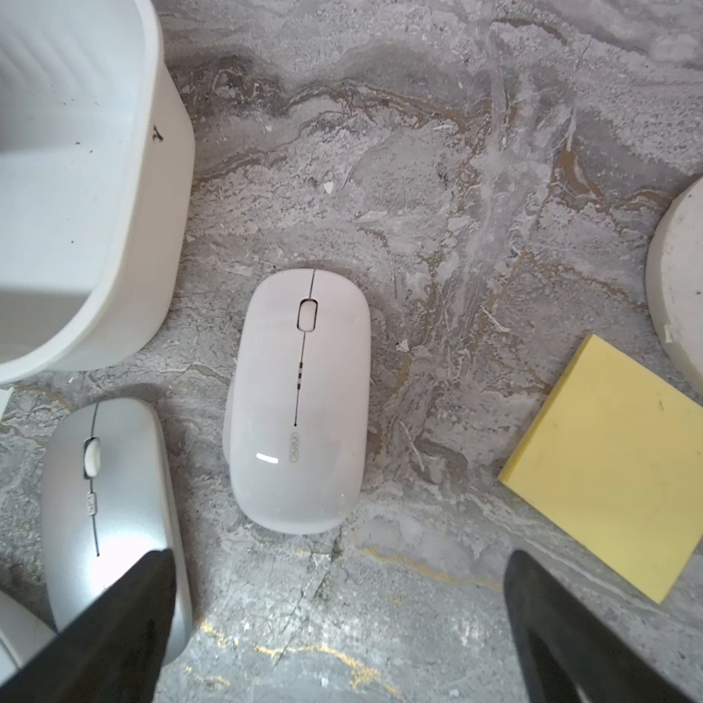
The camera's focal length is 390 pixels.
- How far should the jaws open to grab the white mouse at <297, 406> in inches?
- Roughly 2.3 in
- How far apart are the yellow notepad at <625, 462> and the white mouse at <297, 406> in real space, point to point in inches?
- Roughly 5.6 in
